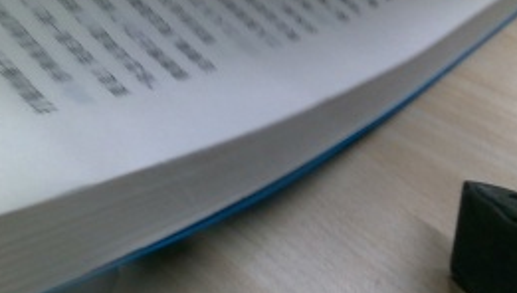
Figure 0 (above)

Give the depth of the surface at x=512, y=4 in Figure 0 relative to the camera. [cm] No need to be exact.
16 cm.
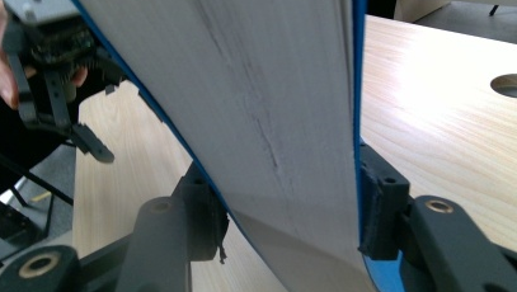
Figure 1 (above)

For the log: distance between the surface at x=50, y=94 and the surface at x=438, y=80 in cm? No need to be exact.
42 cm.
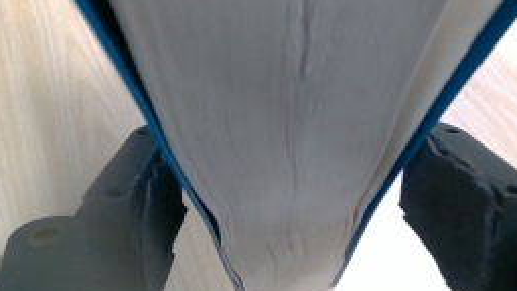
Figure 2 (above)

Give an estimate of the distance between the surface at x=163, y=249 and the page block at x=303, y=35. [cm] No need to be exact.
5 cm.
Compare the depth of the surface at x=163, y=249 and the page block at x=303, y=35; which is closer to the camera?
The page block at x=303, y=35.
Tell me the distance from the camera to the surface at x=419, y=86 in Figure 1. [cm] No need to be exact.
35 cm.
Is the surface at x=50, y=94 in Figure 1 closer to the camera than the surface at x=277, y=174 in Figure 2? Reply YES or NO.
NO.
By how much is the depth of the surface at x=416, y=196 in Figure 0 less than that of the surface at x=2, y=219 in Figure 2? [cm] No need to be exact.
14 cm.
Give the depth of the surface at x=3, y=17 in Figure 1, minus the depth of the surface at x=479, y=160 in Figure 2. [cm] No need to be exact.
12 cm.
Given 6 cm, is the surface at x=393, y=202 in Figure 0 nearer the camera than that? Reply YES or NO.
NO.
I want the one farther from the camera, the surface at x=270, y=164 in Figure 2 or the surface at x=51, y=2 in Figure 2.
The surface at x=51, y=2 in Figure 2.
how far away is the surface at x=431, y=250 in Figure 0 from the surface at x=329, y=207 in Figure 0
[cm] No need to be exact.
3 cm.
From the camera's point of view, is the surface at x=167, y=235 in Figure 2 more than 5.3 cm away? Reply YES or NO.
YES.
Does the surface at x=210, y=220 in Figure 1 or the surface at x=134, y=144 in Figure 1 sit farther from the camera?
The surface at x=134, y=144 in Figure 1.
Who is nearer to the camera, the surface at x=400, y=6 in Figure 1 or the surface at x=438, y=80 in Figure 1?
The surface at x=438, y=80 in Figure 1.
